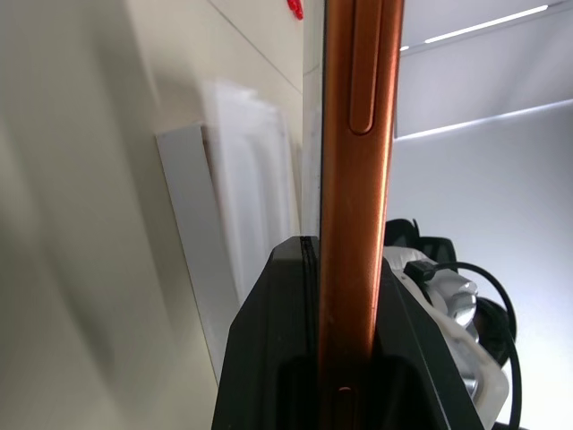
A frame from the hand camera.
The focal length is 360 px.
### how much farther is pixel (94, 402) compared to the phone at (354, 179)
About 5.4 cm.

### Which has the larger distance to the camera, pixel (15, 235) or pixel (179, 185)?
Pixel (179, 185).

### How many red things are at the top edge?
Just one.

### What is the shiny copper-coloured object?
It looks like a phone seen from its edge.

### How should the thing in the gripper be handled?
Grip it firmly but gently, so it doesn't slip or get scratched.

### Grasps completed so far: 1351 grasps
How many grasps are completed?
1351 grasps

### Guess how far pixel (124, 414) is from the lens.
About 12.0 cm.

